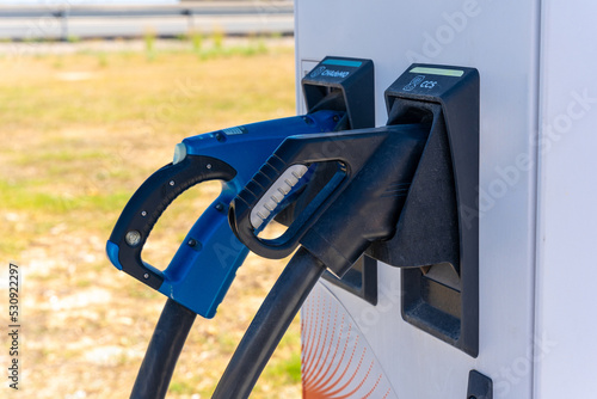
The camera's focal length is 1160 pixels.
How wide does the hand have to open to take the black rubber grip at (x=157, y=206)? about 0.03 meters
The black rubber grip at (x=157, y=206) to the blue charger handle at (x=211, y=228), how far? about 0.11 meters
